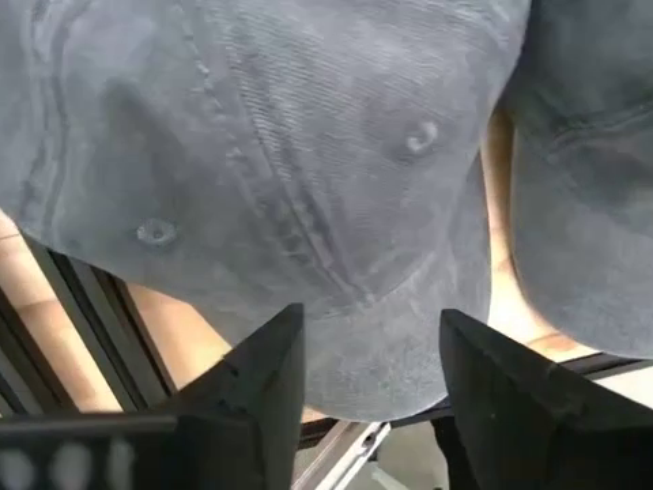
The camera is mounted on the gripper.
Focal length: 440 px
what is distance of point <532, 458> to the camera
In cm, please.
roughly 6.5 centimeters
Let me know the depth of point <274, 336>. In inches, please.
roughly 3.4 inches
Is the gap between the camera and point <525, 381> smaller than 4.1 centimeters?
no
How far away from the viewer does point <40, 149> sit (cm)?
roughly 10.1 centimeters
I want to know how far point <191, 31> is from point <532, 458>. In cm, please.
roughly 9.2 centimeters
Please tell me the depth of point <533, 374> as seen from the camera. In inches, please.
roughly 2.8 inches
